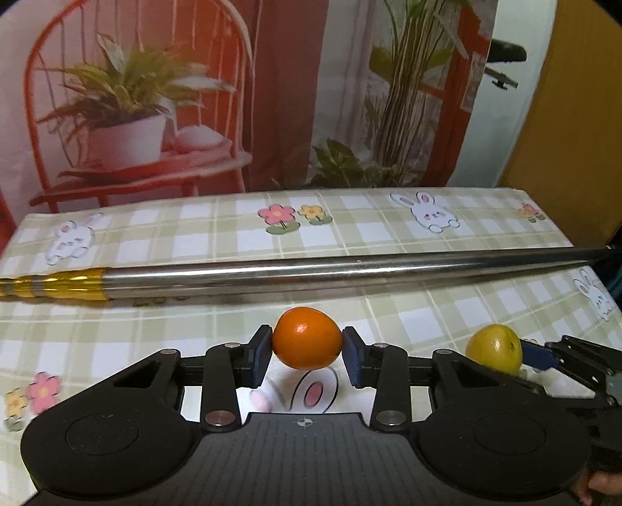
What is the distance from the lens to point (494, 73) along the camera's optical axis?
596mm

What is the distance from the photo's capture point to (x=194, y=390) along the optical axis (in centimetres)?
17.3

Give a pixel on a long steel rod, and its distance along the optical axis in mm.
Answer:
[331, 273], 237 mm

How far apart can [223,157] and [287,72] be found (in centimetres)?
19.0

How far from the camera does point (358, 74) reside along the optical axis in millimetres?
436

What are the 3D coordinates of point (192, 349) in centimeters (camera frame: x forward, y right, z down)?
(19.9, -8.6, 6.6)

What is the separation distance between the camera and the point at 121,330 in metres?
0.199

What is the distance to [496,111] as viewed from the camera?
798mm

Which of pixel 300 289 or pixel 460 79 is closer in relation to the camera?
pixel 300 289

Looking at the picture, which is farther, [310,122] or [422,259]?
[310,122]

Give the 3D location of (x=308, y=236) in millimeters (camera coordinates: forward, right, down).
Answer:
(303, 3, -26)

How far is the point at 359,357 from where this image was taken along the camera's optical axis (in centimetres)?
10.3

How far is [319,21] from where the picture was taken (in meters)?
0.347

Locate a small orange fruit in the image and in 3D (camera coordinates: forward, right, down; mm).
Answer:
[306, 338], at (131, 0, 35)

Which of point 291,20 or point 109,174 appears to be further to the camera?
point 109,174

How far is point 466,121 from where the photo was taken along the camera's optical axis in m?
0.555

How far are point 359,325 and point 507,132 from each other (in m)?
1.177

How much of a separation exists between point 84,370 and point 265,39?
48.5 cm

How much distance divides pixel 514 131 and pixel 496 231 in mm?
942
